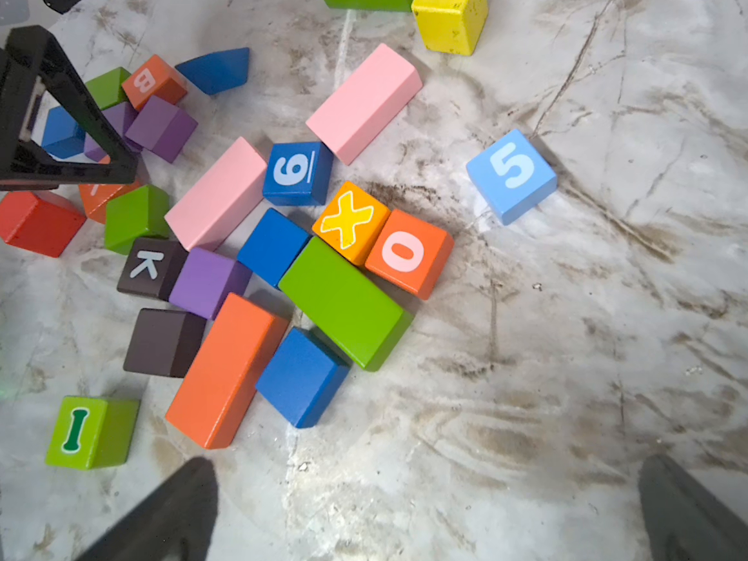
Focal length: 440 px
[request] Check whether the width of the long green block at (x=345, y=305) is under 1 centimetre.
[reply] no
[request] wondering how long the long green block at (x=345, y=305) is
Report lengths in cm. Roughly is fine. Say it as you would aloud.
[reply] six centimetres
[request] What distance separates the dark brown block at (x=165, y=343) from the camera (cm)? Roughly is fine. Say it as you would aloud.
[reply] twenty-one centimetres
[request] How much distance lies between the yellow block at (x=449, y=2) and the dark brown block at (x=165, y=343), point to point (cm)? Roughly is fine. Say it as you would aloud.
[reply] twenty-one centimetres
